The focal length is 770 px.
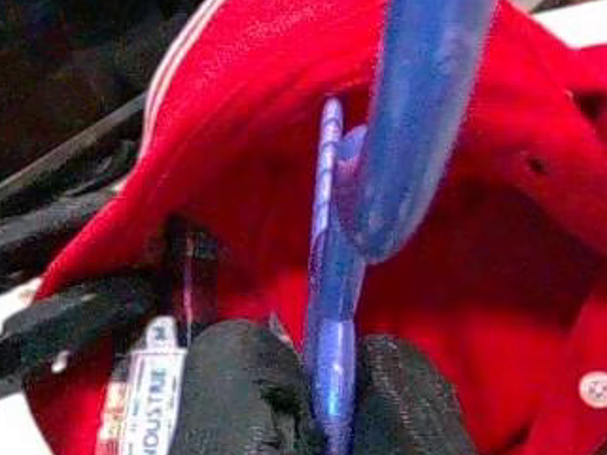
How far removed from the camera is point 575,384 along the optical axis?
0.805 ft

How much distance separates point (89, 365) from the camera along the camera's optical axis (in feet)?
0.805

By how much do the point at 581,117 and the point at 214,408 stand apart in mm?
154

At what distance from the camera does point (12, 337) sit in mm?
231

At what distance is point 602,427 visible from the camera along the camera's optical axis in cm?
24.2

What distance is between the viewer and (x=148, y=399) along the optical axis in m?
0.233

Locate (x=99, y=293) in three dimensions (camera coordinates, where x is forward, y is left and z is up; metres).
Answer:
(0.232, 0.064, -0.021)

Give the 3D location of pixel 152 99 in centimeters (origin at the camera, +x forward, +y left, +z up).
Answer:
(22.1, 4.4, 3.7)

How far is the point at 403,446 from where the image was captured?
0.225 ft

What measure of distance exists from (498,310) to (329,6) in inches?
5.29

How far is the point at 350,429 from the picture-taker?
75 mm

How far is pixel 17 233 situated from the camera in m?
0.264

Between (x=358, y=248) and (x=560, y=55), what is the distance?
0.511ft

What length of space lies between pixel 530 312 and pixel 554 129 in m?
0.091

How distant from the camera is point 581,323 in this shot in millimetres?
249

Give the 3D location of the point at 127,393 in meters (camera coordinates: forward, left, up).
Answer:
(0.235, 0.056, -0.053)
